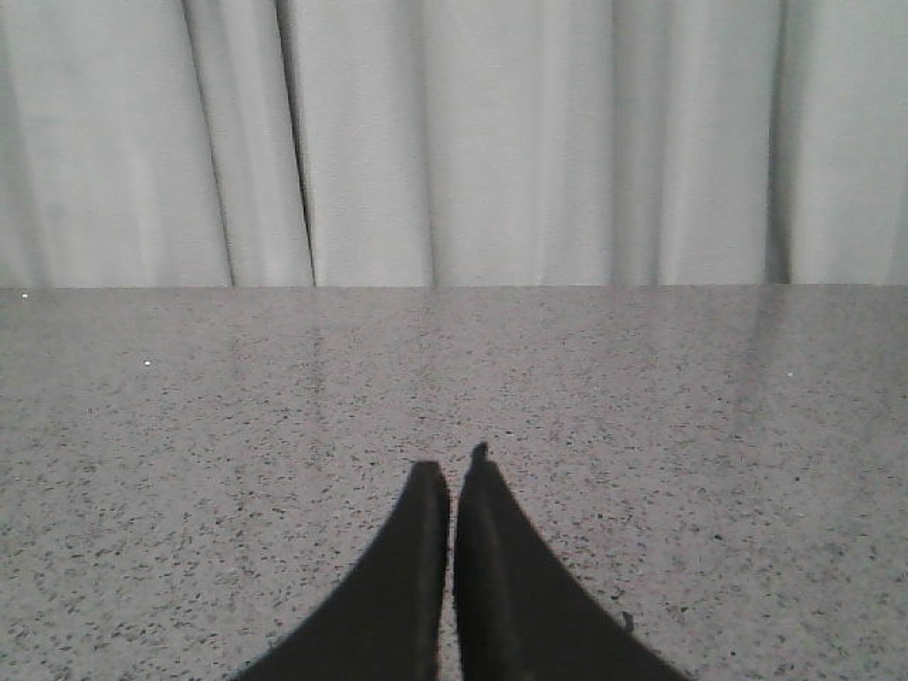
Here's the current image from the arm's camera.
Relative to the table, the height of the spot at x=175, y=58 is 19.1 centimeters.
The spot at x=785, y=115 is 13.6 centimeters above the table.
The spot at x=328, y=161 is 11.0 centimeters above the table.
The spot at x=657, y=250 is 2.7 centimeters above the table.
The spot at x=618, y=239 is 3.5 centimeters above the table.
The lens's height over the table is 17.6 centimeters.
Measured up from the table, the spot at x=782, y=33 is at 20.0 centimeters.
